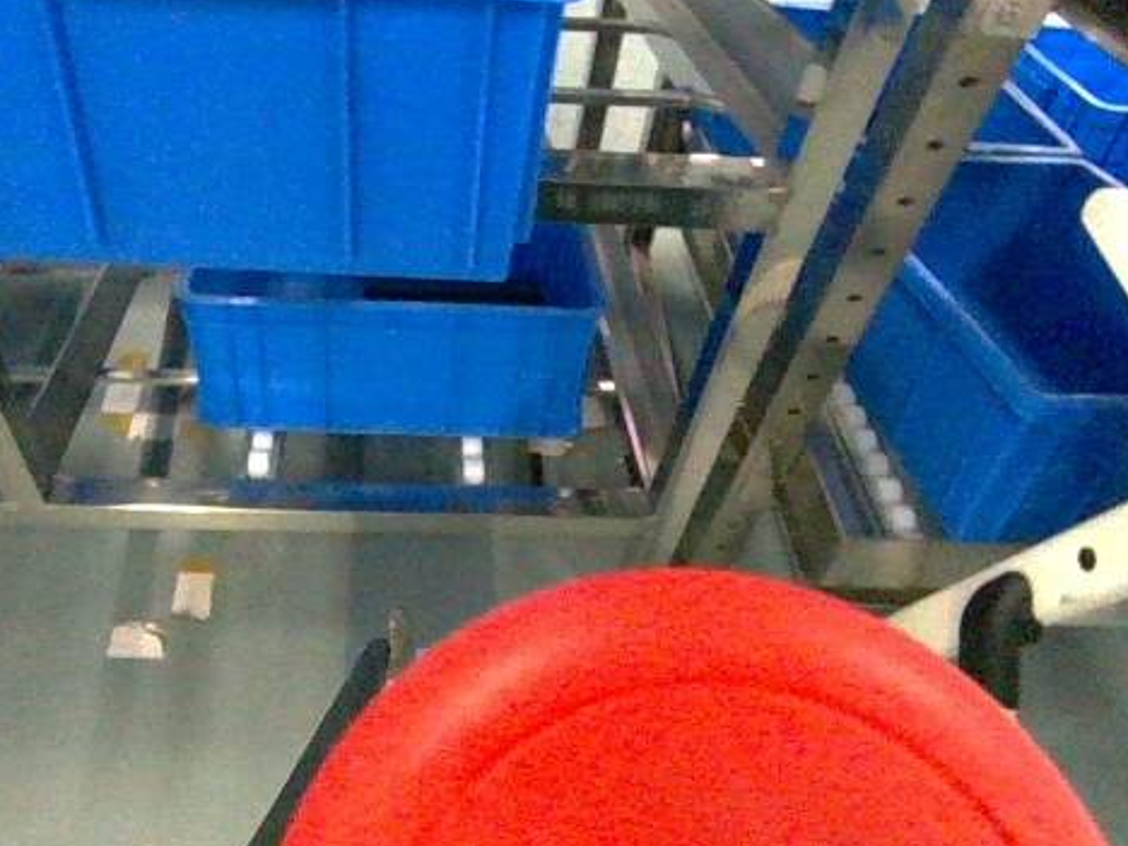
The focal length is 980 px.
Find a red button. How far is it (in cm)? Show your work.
Pixel: (707, 811)
Edges: (307, 791), (1073, 791)
Span in pixels = 1073 - 307 = 766 px
Real span: about 6.9 cm
Distance = focal length * real span / span in pixels = 980 * 6.9 / 766 = 8.8 cm
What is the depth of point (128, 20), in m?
0.448
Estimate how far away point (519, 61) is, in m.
0.463
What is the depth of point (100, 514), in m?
0.987
